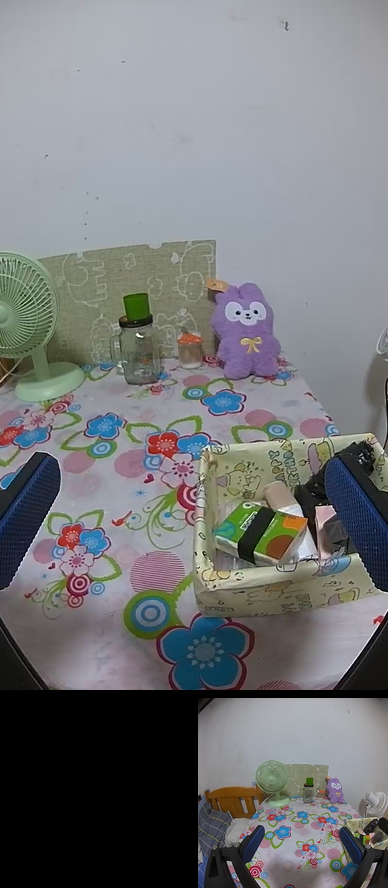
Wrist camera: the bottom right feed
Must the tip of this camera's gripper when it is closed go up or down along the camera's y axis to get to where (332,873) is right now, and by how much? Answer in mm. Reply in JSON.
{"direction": "down", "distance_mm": 220}

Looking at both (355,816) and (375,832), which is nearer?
(375,832)

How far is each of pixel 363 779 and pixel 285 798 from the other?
812mm

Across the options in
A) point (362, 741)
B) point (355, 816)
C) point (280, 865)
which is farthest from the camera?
point (362, 741)

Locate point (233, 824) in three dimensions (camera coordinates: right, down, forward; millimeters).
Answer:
(-524, 261, 627)

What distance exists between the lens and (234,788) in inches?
30.42

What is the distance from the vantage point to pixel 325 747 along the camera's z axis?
0.657 m

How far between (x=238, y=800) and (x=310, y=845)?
2.721ft

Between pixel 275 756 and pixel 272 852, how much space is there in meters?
0.684

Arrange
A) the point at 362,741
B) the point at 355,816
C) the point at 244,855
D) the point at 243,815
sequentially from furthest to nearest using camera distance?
the point at 243,815 > the point at 362,741 > the point at 355,816 > the point at 244,855

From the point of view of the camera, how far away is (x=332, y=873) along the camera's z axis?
18.5 centimetres

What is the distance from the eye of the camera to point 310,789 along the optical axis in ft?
2.131

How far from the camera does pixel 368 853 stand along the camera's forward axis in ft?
0.137

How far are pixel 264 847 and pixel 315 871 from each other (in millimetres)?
224

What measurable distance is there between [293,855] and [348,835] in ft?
0.926

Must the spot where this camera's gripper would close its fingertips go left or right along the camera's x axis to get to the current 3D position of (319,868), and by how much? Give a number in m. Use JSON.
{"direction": "right", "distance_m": 0.073}

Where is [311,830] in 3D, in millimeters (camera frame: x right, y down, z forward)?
(85, 184, 402)

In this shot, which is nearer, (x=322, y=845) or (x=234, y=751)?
(x=322, y=845)

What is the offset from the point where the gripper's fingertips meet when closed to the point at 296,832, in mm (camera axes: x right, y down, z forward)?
(2, 143, 275)

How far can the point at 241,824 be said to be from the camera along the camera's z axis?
22.58 inches

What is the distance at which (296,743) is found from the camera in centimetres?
66.4

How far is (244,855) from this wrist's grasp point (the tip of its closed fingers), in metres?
0.091

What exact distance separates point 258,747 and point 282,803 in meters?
0.526

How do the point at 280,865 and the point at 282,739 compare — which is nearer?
the point at 280,865

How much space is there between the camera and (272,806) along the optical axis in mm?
661

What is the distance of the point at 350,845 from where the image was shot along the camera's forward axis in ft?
0.226

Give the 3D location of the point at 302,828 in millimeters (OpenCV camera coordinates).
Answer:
(47, 178, 424)
